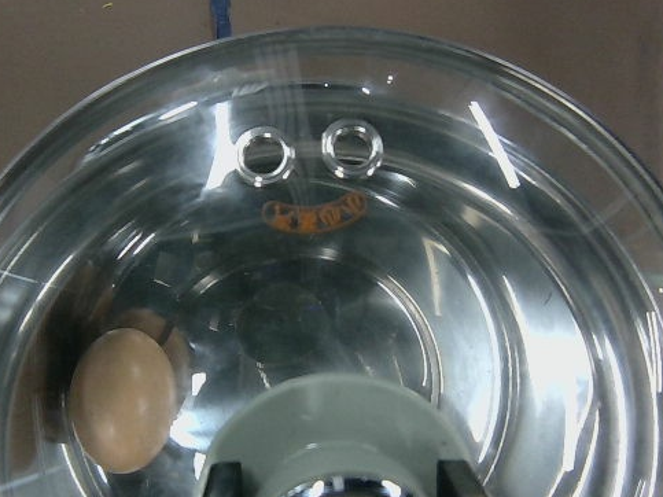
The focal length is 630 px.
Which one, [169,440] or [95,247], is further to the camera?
[169,440]

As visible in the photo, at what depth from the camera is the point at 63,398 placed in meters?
0.237

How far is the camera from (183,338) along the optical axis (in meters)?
0.270

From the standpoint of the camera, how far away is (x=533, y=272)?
0.771 feet

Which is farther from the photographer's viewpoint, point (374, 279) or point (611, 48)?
point (611, 48)

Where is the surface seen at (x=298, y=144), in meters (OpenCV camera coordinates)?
(-0.011, -0.036, 0.221)

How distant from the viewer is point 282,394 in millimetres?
158

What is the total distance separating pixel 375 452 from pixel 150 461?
151 millimetres

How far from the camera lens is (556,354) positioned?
0.244 meters

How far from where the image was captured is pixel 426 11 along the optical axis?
1.050 ft

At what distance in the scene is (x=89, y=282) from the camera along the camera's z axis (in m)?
0.227

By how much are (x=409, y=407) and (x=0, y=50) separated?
26.1 centimetres

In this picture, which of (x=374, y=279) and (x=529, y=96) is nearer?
(x=529, y=96)

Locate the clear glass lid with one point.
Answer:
(466, 279)

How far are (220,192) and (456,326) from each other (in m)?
0.118

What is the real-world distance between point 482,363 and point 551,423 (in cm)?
3.8

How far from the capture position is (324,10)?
314mm

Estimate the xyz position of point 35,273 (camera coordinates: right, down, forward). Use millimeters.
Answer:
(-95, 8, 199)
